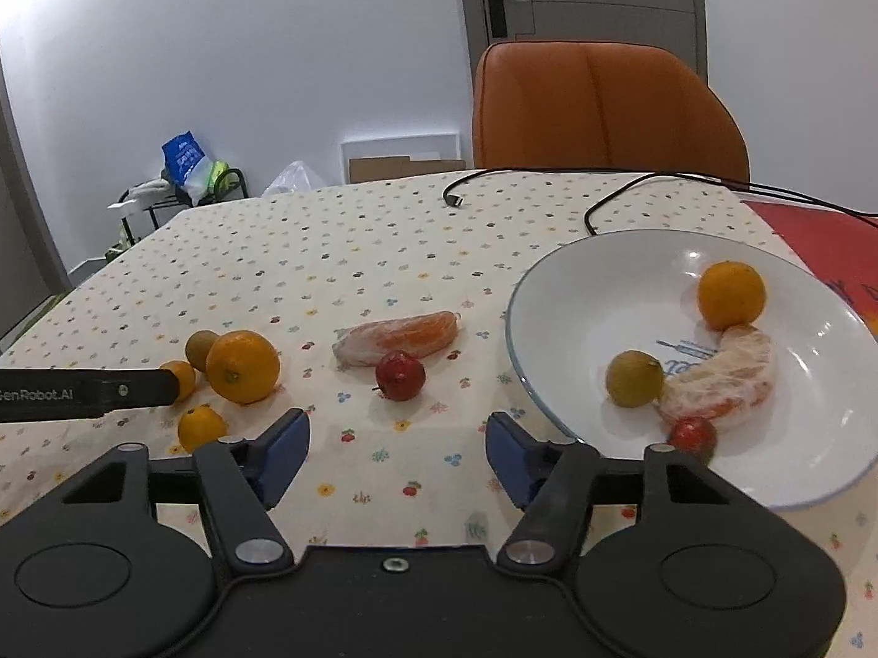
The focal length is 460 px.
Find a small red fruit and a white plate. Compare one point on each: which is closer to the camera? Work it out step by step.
Small red fruit: pixel (400, 375), depth ≈ 22.1 cm
White plate: pixel (526, 346), depth ≈ 19.9 cm
Depths: 19.9 < 22.1
Answer: white plate
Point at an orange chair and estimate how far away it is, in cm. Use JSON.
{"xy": [606, 104], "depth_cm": 60.7}
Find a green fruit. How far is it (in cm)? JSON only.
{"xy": [634, 378], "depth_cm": 18.1}
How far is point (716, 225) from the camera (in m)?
0.35
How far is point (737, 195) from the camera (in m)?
0.42
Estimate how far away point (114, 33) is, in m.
1.59
